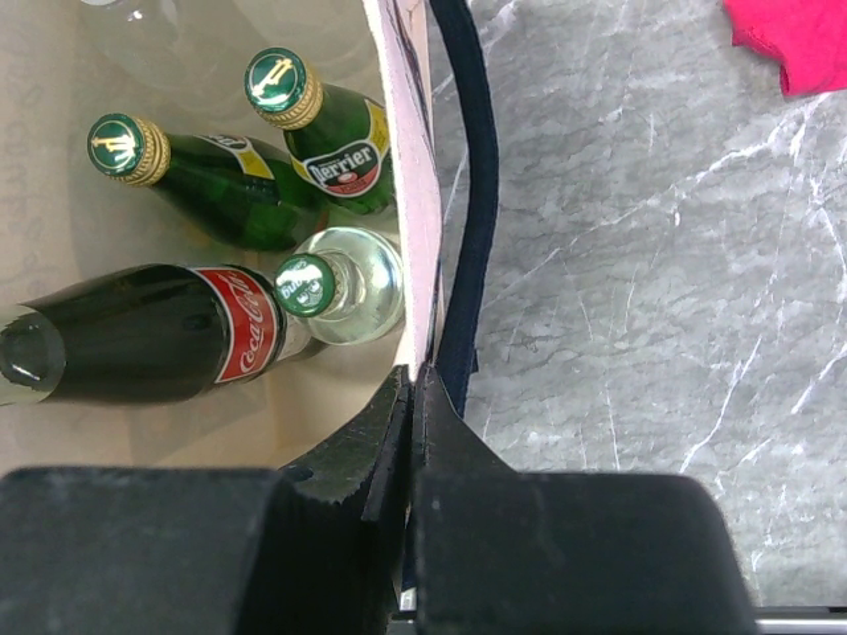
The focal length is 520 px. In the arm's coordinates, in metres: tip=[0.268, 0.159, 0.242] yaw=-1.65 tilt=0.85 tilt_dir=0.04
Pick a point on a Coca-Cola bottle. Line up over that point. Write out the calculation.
Coca-Cola bottle: pixel (154, 334)
Where the gripper would land: (473, 329)
Error right in the picture ≈ -0.105 m
Error up in the picture ≈ 0.010 m
Picture right, in the arm's axes = (cos(yaw), sin(yaw)) = (cos(-1.65), sin(-1.65)) = (-0.079, -0.997)
Picture up, in the arm's axes = (-sin(yaw), cos(yaw)) = (0.997, -0.079)
Move = error right · picture right + error up · picture up = -0.105 · (-0.079, -0.997) + 0.010 · (0.997, -0.079) = (0.018, 0.104) m
Goal = tip + move = (0.268, 0.159) + (0.018, 0.104) = (0.286, 0.263) m
Distance to move = √(0.018² + 0.104²) = 0.106 m
Lined up before moving (within 0.02 m)? 0.106 ≥ 0.02, so no
